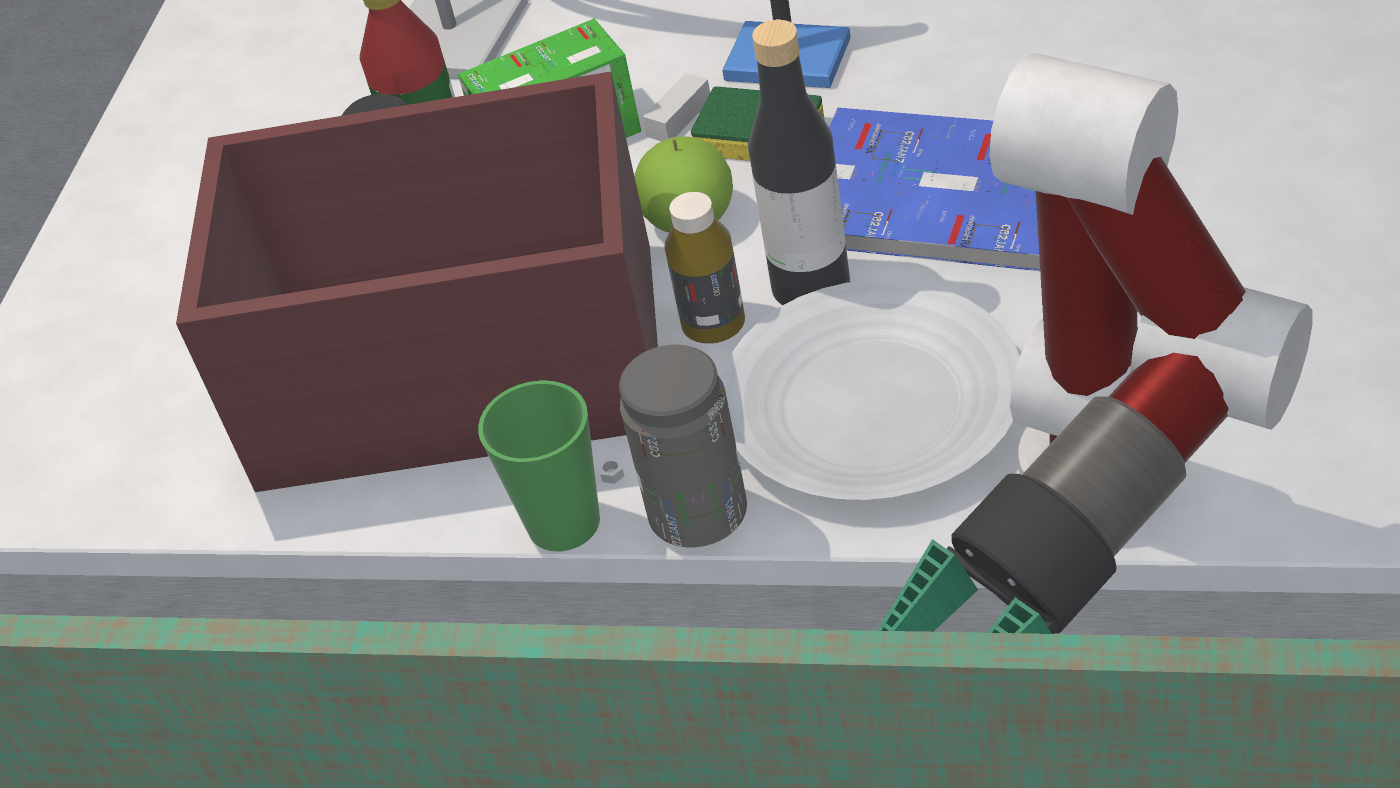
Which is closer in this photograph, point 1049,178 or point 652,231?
point 1049,178

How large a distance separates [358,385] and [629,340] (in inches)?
7.46

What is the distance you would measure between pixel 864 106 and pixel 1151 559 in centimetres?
52.6

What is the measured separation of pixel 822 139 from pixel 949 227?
160 mm

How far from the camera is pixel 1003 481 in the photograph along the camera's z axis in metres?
1.096

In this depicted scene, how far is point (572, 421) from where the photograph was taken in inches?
51.48

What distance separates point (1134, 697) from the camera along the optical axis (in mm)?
900

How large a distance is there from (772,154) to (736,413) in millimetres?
182

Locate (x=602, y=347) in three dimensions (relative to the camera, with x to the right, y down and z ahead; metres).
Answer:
(-0.067, -0.032, 1.334)

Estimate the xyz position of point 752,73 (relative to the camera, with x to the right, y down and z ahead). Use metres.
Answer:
(0.044, -0.271, 1.654)

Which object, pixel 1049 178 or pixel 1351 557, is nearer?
pixel 1049 178

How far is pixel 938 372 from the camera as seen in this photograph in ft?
4.557

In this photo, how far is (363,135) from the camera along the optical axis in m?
1.425

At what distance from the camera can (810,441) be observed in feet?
4.465

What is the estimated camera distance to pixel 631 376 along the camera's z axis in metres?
1.246

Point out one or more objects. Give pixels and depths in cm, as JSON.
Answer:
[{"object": "jar", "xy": [682, 445], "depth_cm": 123.6}, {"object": "cup", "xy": [554, 478], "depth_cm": 126.7}]

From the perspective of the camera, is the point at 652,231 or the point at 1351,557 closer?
the point at 1351,557

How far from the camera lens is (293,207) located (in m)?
1.468
